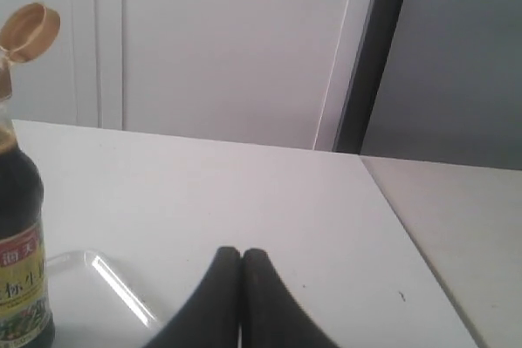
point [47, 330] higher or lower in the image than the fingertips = lower
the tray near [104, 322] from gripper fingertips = 30.7 cm
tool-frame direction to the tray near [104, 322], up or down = down
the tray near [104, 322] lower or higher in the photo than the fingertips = lower
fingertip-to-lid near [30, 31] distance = 22.2 cm
